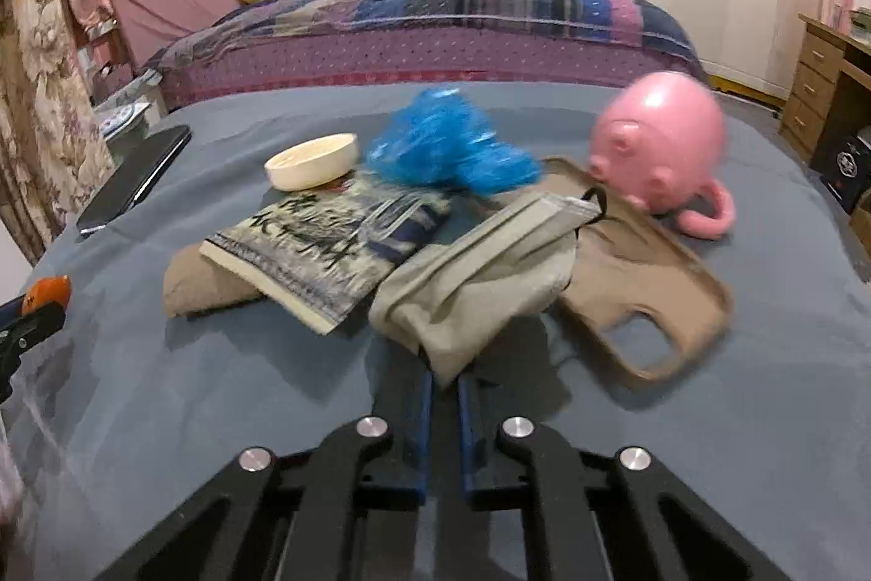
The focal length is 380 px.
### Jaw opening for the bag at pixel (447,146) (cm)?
~5.1 centimeters.

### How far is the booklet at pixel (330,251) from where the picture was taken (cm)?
~15.3 centimeters.

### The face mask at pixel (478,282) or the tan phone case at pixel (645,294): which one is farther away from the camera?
The tan phone case.

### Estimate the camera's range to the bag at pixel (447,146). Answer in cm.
~18.8 centimeters.

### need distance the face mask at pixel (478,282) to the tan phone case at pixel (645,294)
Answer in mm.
~92 millimeters.

